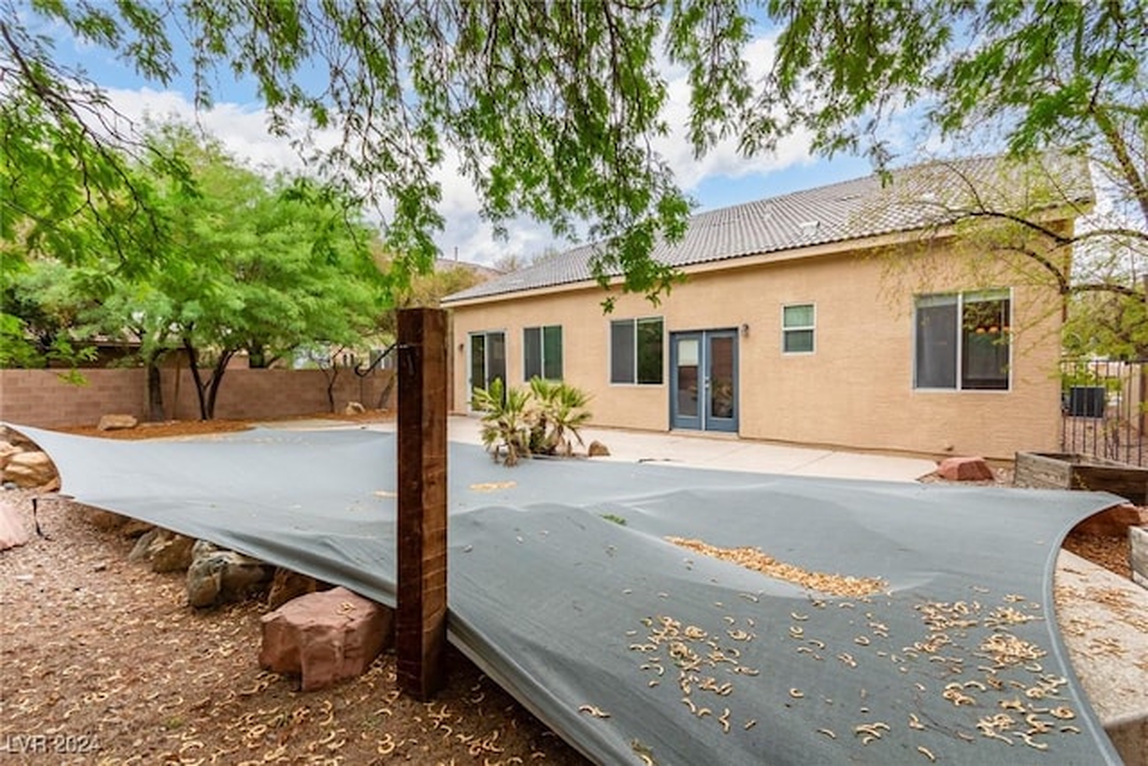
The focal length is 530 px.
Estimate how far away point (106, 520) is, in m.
4.070
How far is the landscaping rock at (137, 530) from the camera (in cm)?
388.5
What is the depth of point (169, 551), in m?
3.195
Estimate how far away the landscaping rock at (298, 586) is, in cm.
250.8
